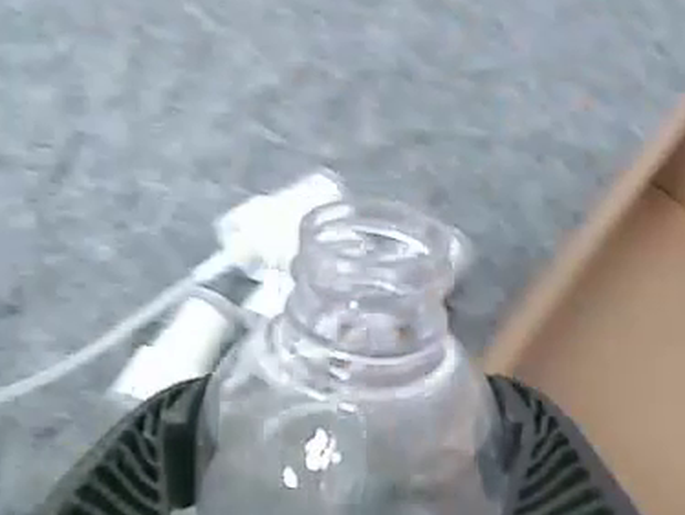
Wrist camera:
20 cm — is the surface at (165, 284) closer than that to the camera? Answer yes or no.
No.

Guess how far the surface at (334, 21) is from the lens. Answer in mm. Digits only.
386

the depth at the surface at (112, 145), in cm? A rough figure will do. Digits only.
32

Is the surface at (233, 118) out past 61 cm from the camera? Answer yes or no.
No.

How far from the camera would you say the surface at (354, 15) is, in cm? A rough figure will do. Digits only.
39

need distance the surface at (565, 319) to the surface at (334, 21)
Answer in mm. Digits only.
172

